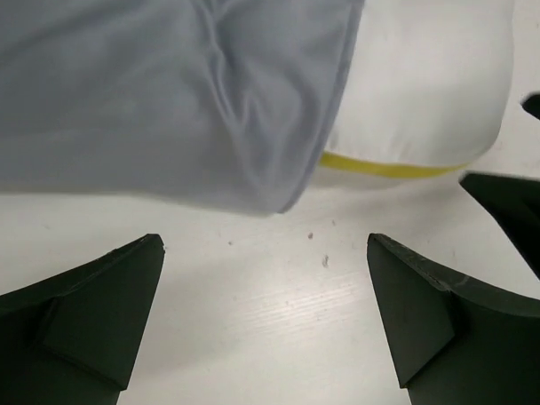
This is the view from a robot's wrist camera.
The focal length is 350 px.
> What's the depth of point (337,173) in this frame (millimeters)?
Roughly 303 millimeters from the viewpoint.
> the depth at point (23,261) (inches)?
It's roughly 9.8 inches from the lens.
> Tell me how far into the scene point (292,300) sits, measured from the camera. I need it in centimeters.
It's roughly 30.1 centimeters from the lens.
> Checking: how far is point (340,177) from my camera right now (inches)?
12.0 inches or so.
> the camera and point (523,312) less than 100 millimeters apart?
Yep.
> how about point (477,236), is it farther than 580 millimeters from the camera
Nope.
